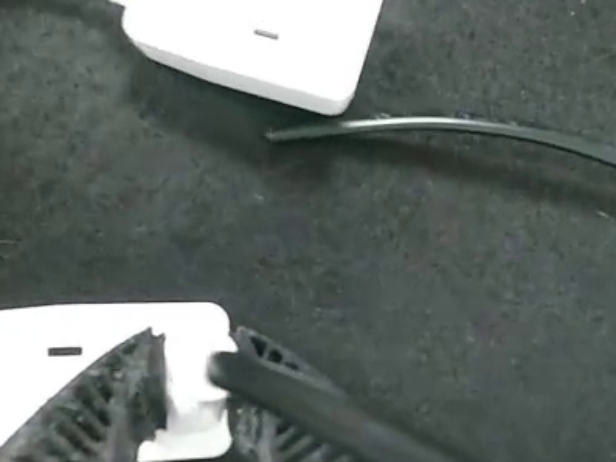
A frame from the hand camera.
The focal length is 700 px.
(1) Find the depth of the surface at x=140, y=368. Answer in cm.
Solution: Somewhere near 11.5 centimeters.
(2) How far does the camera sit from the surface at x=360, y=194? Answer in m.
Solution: The surface at x=360, y=194 sits about 0.159 meters away.
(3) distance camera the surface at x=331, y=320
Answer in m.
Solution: 0.153 meters, roughly.
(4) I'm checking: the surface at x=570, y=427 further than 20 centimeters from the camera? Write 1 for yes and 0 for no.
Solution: 0
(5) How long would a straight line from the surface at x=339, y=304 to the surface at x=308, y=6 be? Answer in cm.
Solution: About 6.2 centimeters, straight-line.
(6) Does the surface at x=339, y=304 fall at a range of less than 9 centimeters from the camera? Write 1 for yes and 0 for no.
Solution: 0
